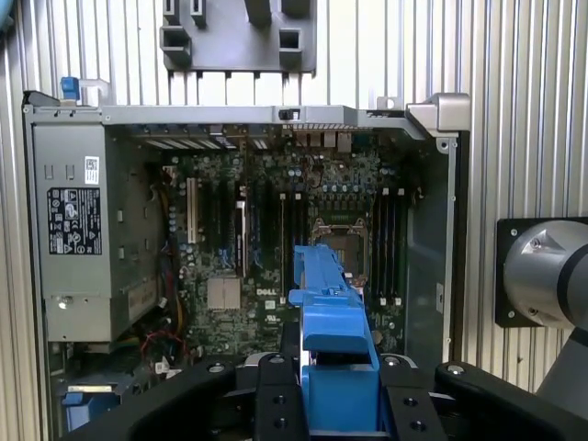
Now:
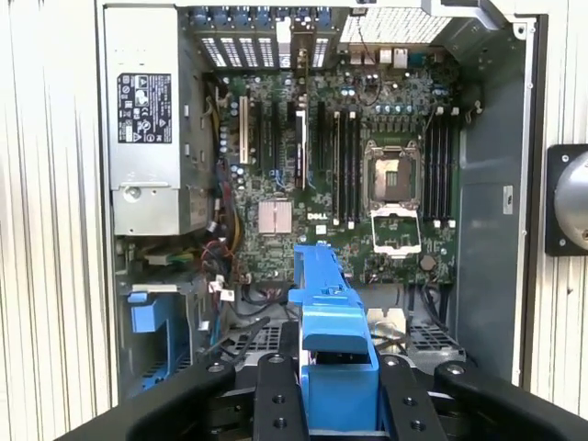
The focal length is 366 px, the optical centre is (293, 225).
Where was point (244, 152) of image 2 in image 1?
[192, 232]
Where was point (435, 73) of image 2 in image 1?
[383, 151]
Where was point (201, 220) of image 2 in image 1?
[146, 306]
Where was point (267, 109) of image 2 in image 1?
[216, 188]
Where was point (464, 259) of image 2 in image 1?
[411, 332]
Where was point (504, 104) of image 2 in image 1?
[437, 203]
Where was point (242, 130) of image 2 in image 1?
[189, 211]
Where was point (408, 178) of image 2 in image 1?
[356, 255]
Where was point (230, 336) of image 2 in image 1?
hidden
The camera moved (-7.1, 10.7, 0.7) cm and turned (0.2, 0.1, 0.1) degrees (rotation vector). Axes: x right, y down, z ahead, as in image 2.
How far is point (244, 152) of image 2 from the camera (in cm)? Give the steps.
Same point in image 1: (192, 232)
Lens distortion: small
Corrected for the turn = (192, 232) rotated by (-0.2, -0.1, -0.1) degrees = (191, 233)
Shift in y = 233 - 152 = 81 px
Pixels from centre = 233 - 225 = 8 px
Depth = (focal length · move down - pixels from centre · move ahead) / shift = (366 · 10.7 - 8 · 0.7) / 81 = (3916.2 - 5.6) / 81 = 3910.6 / 81 = 48.3 cm
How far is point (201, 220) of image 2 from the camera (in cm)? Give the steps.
Same point in image 1: (146, 306)
Lens distortion: small
Corrected for the turn = (146, 306) rotated by (-0.2, -0.1, -0.1) degrees = (145, 308)
Shift in y = 308 - 220 = 88 px
Pixels from centre = 308 - 225 = 83 px
Depth = (focal length · move down - pixels from centre · move ahead) / shift = (366 · 10.7 - 83 · 0.7) / 88 = (3916.2 - 58.1) / 88 = 3858.1 / 88 = 43.8 cm
